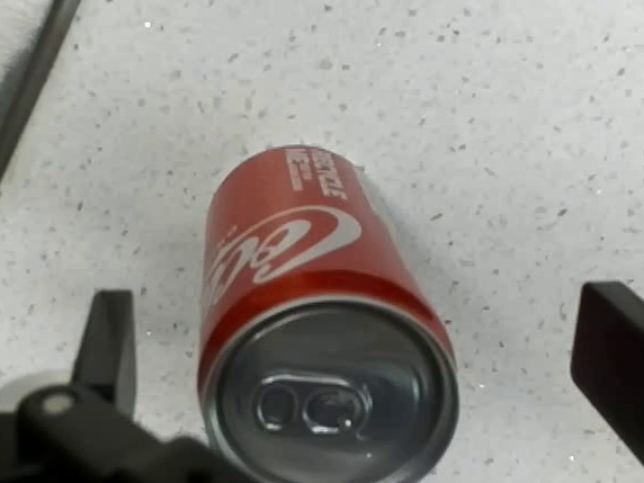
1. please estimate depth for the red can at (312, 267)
approximately 18.1 cm
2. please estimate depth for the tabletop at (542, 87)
approximately 27.1 cm
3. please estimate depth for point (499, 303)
approximately 29.8 cm
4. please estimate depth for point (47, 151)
approximately 25.7 cm
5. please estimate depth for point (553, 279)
approximately 29.7 cm
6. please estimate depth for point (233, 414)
approximately 17.9 cm
